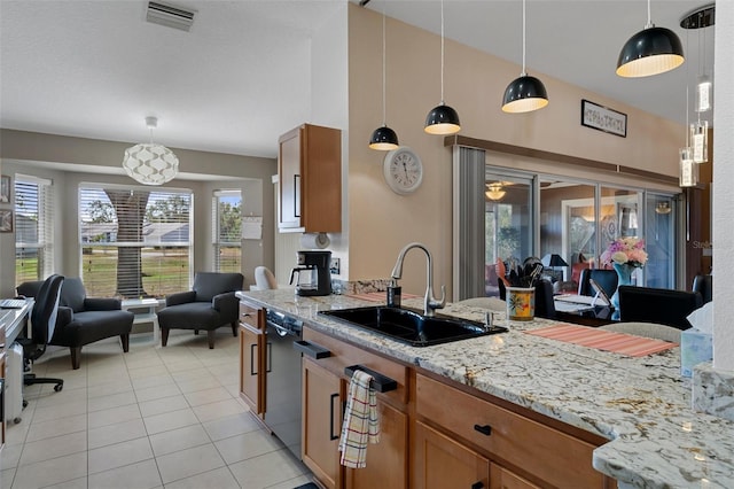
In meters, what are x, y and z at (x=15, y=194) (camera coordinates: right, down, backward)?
(-4.19, -0.59, -4.99)

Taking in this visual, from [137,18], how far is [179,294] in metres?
3.83

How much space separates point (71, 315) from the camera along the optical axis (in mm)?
4500

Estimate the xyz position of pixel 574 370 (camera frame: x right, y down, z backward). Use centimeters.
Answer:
(63, 38, -128)

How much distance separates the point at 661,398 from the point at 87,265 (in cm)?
672

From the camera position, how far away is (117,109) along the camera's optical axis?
14.1 ft

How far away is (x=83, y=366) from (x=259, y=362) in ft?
9.57

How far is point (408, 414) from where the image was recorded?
150 cm

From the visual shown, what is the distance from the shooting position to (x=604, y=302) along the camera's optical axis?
11.4 ft

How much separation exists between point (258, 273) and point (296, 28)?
292 centimetres

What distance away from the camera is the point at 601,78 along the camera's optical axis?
4113 mm

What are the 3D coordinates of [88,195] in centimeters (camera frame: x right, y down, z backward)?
(-390, -68, -588)

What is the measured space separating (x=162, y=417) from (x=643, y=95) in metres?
5.68

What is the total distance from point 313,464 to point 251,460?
608mm

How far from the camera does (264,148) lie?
613cm

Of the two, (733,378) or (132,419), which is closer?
(733,378)

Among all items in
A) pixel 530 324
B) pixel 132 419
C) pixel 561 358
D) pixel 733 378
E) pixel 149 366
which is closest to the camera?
pixel 733 378

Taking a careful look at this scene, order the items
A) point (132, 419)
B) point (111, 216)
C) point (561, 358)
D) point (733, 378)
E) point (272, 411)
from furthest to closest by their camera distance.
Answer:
1. point (111, 216)
2. point (132, 419)
3. point (272, 411)
4. point (561, 358)
5. point (733, 378)

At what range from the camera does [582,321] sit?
3.10 meters

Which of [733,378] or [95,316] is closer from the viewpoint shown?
[733,378]

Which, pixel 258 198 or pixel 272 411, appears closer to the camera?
pixel 272 411

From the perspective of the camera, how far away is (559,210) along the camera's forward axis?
4.44 meters

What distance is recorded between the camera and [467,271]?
133 inches
